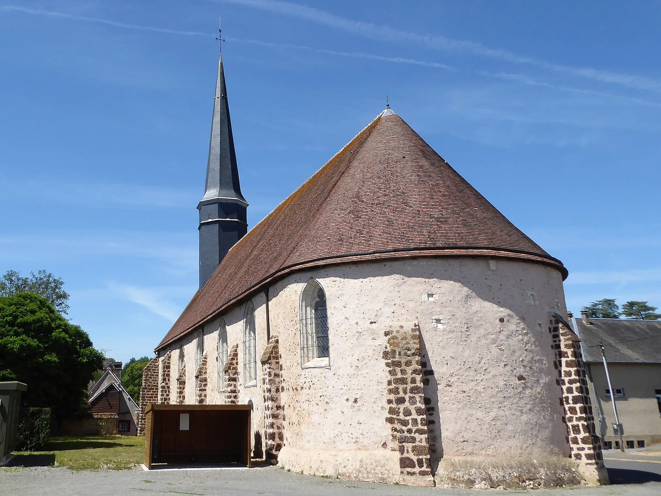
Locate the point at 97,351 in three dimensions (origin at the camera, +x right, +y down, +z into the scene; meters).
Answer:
(-12.05, 5.33, 30.83)

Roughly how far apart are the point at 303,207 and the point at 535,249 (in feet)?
26.4

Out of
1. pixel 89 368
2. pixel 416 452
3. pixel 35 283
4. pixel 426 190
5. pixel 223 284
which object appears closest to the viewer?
pixel 416 452

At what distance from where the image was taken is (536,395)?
44.0 feet

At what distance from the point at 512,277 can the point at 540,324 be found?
1.29 meters

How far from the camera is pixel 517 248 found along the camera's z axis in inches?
564

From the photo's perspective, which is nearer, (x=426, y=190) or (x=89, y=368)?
(x=426, y=190)

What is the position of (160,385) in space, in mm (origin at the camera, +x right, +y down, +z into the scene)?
(-8241, 6644, 28938)

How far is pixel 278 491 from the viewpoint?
10.8 metres

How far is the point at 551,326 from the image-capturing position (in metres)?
14.3

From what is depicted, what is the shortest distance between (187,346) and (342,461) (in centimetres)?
1457

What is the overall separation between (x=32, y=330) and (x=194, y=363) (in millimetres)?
7816

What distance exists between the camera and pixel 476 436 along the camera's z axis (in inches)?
503

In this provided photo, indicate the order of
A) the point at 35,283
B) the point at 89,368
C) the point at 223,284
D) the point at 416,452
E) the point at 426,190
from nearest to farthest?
the point at 416,452, the point at 426,190, the point at 223,284, the point at 89,368, the point at 35,283

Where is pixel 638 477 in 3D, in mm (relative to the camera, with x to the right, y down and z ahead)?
(7514, 5601, 14555)

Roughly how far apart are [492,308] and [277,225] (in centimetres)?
1052

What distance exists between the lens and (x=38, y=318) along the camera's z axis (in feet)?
86.7

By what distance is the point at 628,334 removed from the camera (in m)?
31.0

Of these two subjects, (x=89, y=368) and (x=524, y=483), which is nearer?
(x=524, y=483)

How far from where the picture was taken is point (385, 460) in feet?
41.5

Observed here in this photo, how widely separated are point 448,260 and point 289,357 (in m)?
4.66

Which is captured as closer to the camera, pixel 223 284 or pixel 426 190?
pixel 426 190

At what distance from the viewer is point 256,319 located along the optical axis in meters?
17.6
